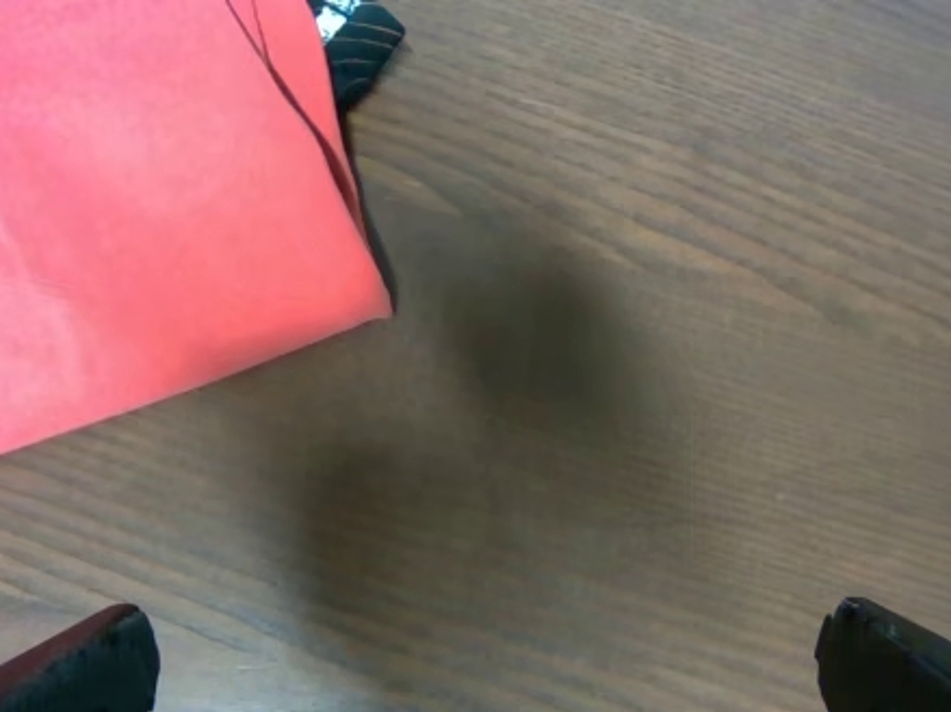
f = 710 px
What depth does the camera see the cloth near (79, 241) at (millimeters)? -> 213 mm
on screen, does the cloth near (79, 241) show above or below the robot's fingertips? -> above
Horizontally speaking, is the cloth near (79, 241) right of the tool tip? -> no
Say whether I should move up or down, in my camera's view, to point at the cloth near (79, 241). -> up
